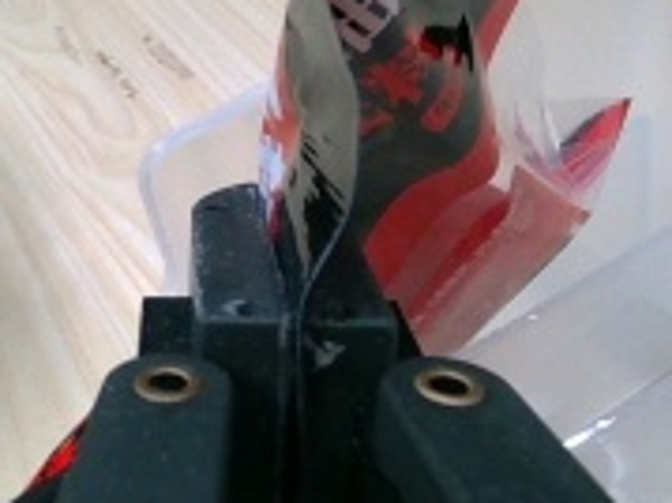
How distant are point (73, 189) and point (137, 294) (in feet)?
0.235

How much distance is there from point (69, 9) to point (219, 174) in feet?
0.931

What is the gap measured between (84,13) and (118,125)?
0.373ft

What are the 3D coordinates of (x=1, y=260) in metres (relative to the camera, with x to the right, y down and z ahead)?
(-0.129, 0.004, 0.301)

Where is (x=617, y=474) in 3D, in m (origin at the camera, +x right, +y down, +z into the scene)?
(0.055, 0.044, 0.180)

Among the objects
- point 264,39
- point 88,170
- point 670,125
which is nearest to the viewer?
point 670,125

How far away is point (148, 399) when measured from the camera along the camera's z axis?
0.222ft

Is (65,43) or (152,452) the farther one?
(65,43)

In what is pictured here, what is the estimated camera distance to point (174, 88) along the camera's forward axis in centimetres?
35.7

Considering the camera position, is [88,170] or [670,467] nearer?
[670,467]

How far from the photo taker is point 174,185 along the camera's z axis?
190 mm

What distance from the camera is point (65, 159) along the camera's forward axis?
1.104 feet

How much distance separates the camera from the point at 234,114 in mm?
190

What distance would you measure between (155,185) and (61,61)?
239mm

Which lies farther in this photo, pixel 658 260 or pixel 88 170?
pixel 88 170

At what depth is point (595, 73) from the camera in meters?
0.220

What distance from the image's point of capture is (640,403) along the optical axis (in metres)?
0.166

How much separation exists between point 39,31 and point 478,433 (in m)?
0.409

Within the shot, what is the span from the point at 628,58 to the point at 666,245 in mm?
51

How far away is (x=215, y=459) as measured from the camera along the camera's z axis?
0.061 m

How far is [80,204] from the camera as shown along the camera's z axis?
1.034 feet

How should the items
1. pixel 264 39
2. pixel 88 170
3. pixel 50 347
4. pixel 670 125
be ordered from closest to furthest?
1. pixel 670 125
2. pixel 50 347
3. pixel 88 170
4. pixel 264 39

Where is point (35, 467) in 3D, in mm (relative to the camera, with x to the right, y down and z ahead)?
(-90, 65, 239)
